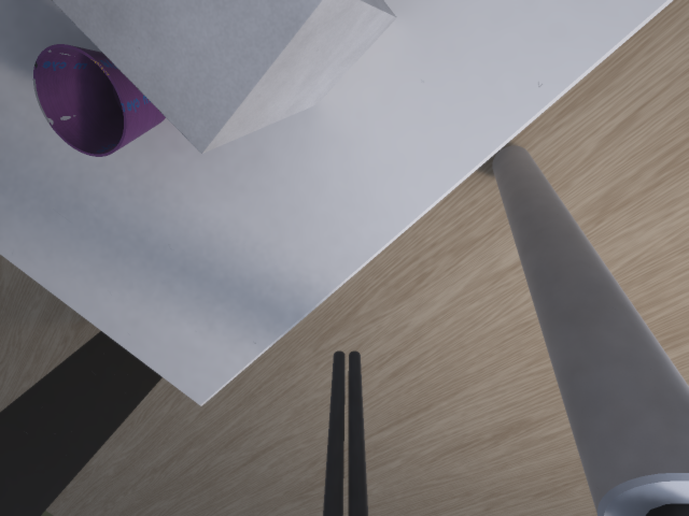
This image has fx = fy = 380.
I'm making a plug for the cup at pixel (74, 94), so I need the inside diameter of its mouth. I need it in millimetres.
46 mm
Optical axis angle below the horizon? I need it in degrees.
58°
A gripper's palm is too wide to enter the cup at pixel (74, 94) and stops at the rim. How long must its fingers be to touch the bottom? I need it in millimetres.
39 mm
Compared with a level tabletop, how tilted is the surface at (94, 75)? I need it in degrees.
79°
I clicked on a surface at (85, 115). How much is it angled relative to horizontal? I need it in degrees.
80°
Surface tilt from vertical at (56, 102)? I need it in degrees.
10°
